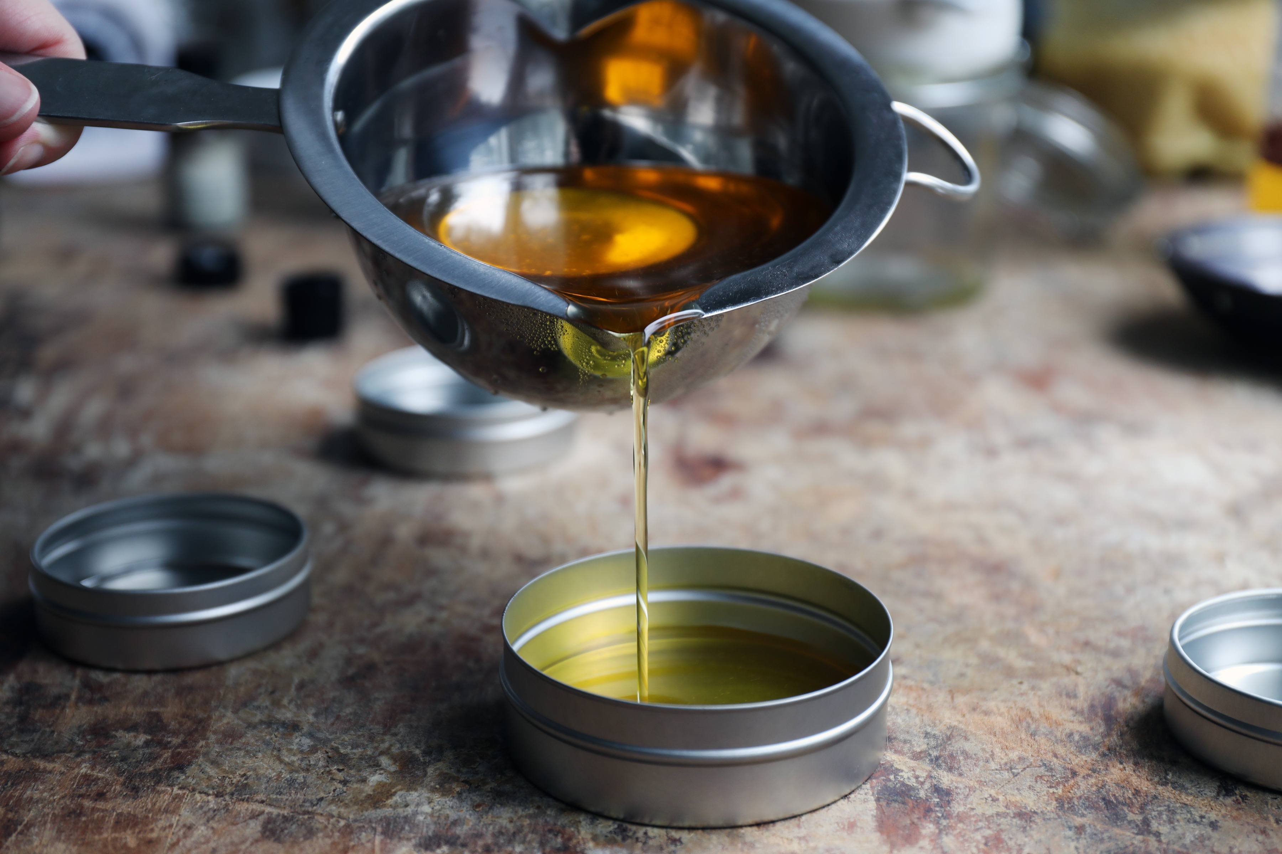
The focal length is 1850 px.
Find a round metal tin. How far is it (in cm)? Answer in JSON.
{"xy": [696, 739], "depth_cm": 30.7}
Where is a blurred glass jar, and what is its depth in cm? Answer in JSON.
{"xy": [928, 220], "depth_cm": 57.6}
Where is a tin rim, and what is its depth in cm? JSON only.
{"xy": [718, 706], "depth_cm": 30.6}
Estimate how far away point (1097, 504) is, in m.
0.43
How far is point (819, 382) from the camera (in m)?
0.51
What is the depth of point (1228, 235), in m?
0.54
